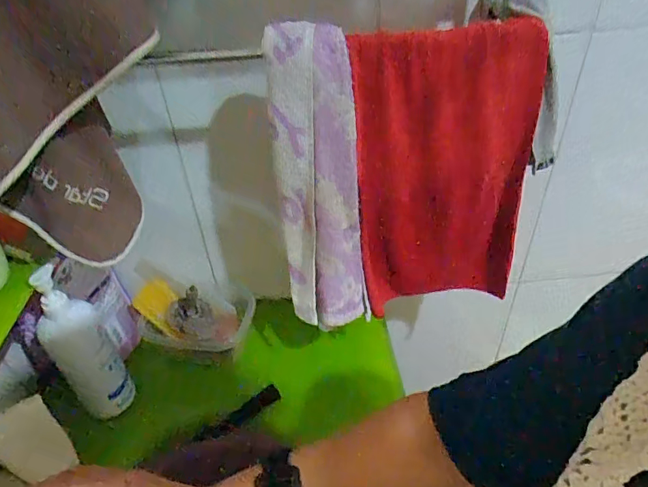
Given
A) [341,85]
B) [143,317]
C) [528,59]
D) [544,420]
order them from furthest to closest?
[143,317] > [528,59] > [341,85] > [544,420]

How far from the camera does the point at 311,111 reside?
431mm

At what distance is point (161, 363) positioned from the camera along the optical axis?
0.61 meters

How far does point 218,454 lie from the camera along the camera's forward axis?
22.54 inches

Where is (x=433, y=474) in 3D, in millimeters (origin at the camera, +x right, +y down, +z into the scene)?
(86, 180, 355)

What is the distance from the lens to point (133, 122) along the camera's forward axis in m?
0.56

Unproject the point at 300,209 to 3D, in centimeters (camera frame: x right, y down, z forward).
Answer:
(-2.5, -3.7, 49.2)

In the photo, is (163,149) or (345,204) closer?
(345,204)

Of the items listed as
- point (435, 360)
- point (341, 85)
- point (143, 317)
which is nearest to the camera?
point (341, 85)

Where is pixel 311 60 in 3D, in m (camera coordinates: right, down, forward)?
(-0.011, -0.165, 0.409)

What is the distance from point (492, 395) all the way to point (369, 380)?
0.31 m

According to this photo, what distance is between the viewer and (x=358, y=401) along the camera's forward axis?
0.62 m

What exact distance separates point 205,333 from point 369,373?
0.24 metres

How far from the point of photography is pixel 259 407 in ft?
1.95

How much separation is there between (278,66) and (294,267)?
235 mm

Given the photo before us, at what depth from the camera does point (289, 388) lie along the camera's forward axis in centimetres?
60.8

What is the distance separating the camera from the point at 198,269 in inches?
27.21

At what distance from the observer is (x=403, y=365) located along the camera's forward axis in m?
0.97

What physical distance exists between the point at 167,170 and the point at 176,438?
0.34 meters

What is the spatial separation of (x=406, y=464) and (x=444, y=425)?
4.4 cm

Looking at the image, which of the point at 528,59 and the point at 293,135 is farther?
the point at 528,59

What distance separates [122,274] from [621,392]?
0.64 m

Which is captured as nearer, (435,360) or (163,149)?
(163,149)
